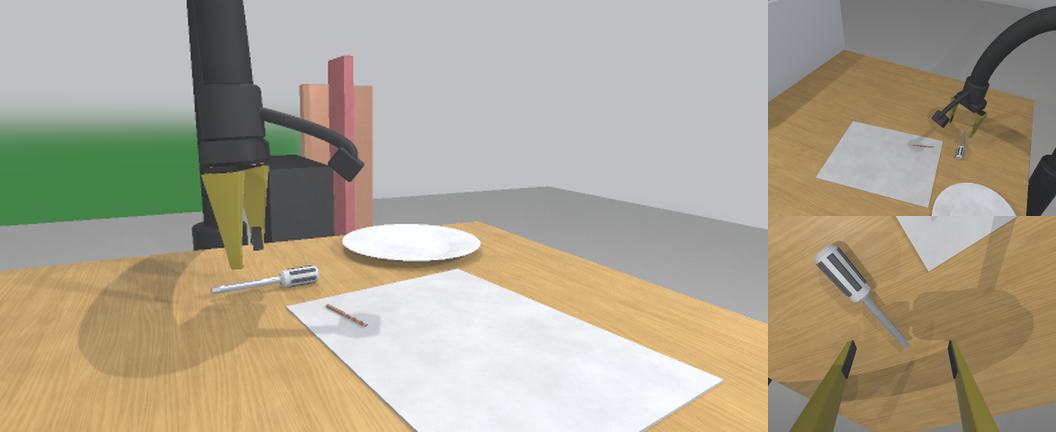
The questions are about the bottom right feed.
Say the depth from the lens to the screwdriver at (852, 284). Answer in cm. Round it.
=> about 13 centimeters
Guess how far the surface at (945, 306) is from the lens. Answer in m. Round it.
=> about 0.18 meters
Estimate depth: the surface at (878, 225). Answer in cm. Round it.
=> about 12 centimeters
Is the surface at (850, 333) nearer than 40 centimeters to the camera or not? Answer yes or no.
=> yes
